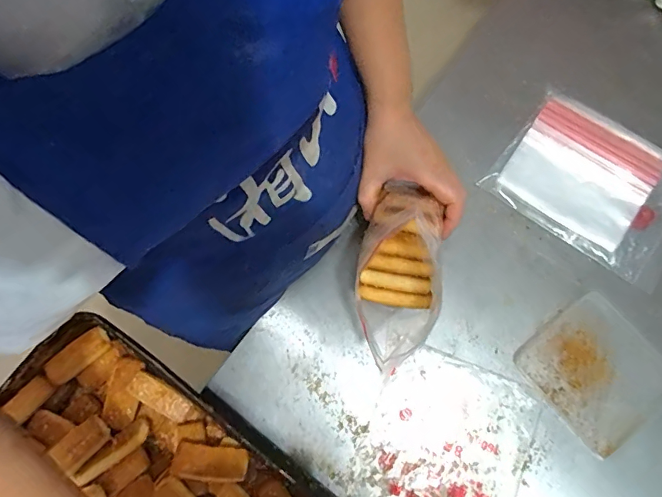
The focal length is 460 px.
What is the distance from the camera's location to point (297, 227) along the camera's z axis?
412mm

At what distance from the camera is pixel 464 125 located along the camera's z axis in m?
0.601

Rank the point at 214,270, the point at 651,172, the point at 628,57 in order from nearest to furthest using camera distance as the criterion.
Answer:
the point at 214,270 < the point at 651,172 < the point at 628,57

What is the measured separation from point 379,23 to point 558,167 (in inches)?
11.68

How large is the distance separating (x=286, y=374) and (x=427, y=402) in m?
0.166

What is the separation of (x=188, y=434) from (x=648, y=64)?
0.759 meters

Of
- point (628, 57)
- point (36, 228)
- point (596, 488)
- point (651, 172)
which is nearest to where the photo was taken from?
point (36, 228)

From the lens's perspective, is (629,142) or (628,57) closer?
(629,142)

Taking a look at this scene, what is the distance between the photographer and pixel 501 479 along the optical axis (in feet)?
1.596

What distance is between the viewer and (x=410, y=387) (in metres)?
0.518

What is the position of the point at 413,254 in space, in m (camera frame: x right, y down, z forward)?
(0.077, 0.006, 0.423)

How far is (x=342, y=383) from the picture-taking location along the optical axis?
529mm

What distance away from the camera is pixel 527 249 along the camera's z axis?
0.546 m

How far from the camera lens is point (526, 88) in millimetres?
601

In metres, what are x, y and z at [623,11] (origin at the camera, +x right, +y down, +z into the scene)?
(0.426, -0.345, 0.638)

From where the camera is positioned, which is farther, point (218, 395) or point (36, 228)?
point (218, 395)

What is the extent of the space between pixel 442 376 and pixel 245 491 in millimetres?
243

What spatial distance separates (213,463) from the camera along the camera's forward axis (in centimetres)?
47.2

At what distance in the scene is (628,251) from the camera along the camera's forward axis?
52.1 cm

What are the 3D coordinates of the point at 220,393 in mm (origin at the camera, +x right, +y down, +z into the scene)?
(-128, 169, 543)

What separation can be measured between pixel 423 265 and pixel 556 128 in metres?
0.282

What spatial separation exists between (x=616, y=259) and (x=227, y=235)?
1.473 ft
